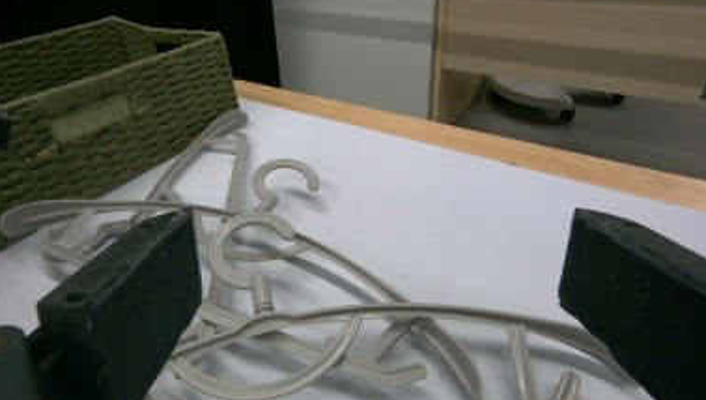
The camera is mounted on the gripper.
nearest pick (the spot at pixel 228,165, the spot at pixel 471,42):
the spot at pixel 228,165
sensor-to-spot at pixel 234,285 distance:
282mm
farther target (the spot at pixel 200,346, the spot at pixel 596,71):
the spot at pixel 596,71
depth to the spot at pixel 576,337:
255mm
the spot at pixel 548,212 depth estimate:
383mm
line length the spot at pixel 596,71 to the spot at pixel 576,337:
1278mm
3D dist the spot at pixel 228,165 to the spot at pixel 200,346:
257mm
